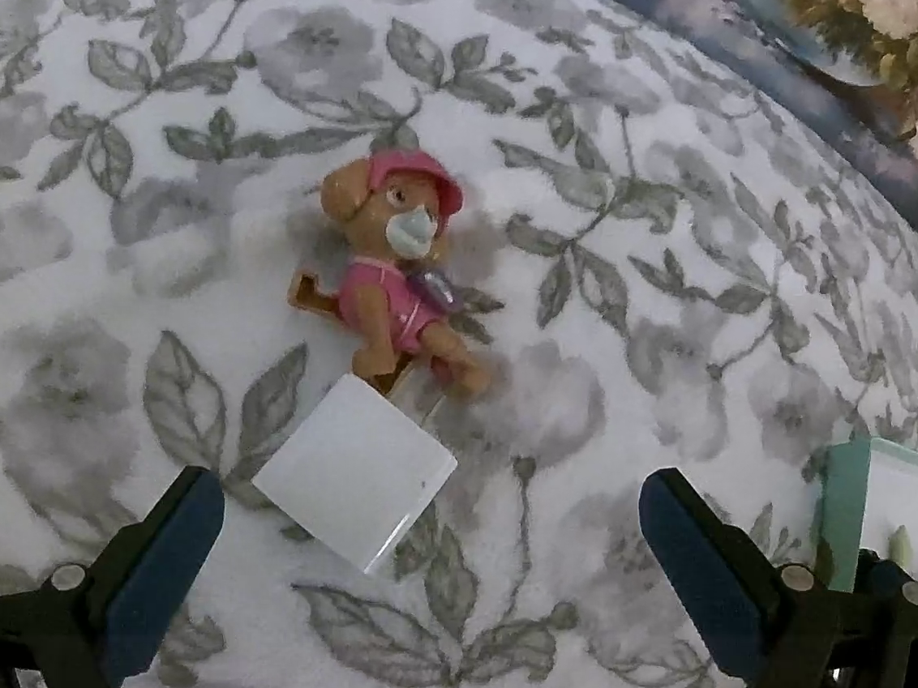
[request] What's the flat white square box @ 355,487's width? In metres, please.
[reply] Best guess: 0.041 metres.
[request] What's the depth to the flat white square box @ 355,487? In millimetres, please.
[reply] Close to 128 millimetres.
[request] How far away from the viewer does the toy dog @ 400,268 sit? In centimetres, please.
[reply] Roughly 15.0 centimetres from the viewpoint.
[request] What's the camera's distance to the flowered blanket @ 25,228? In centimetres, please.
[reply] 14.7 centimetres.
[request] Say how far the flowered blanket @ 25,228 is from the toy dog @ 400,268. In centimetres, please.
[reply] Just about 15.2 centimetres.
